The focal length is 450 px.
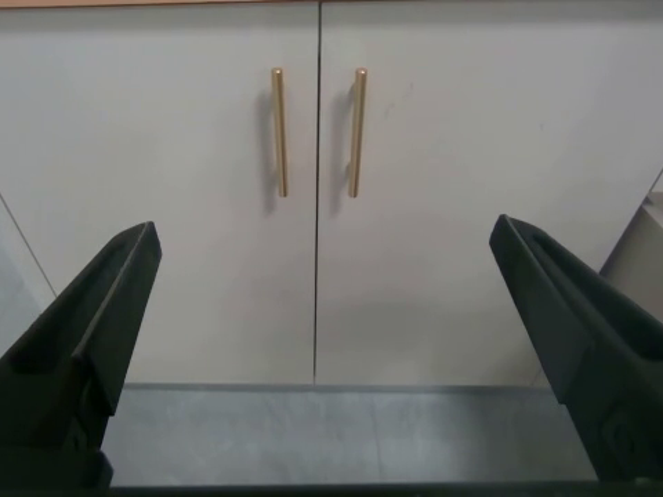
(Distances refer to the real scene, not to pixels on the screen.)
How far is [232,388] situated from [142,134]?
60.2cm

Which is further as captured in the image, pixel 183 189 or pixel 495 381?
pixel 495 381

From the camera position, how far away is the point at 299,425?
864 mm

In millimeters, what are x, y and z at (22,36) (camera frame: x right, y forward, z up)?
(-280, 378, 193)

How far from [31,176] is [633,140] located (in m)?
0.673

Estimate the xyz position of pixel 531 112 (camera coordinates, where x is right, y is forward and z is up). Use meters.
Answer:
(0.205, 0.473, 0.140)

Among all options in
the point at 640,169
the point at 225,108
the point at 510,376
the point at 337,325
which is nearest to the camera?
the point at 225,108

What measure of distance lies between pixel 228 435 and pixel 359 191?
1.911 ft

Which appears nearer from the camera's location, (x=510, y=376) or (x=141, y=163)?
(x=141, y=163)

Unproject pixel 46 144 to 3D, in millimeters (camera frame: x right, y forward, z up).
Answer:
(-307, 453, 113)

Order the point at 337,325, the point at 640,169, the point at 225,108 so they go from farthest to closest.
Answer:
the point at 337,325 → the point at 640,169 → the point at 225,108

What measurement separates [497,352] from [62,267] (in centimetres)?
69.8

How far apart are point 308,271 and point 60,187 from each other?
12.83 inches

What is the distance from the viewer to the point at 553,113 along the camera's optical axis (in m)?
0.477

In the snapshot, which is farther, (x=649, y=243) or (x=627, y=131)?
(x=649, y=243)

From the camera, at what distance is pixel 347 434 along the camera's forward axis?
861mm

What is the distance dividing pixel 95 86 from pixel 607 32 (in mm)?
482

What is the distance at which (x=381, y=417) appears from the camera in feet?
2.903

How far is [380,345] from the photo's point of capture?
0.746 metres

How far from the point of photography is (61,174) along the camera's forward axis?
479mm

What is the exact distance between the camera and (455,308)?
0.693m

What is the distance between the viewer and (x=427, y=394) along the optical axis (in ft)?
3.031

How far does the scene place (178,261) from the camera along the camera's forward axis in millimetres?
585
